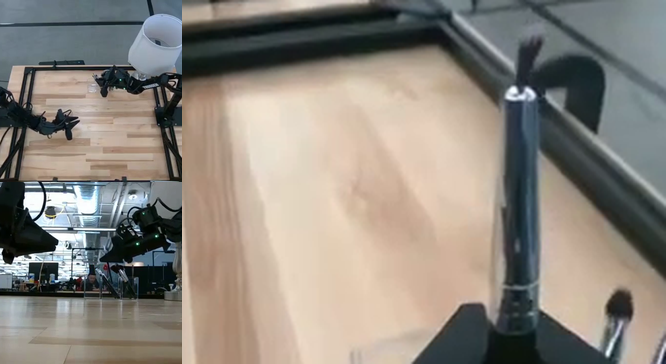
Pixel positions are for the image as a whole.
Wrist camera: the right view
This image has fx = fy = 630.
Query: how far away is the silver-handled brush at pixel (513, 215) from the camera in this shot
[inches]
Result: approx. 3.6 inches
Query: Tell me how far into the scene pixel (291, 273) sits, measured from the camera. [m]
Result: approx. 0.319 meters
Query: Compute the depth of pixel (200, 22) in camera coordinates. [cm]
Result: approx. 55.6 centimeters
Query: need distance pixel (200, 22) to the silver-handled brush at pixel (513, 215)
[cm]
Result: approx. 52.9 centimeters
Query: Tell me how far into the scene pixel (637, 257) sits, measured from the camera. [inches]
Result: approx. 13.0 inches
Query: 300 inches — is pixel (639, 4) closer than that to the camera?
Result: yes
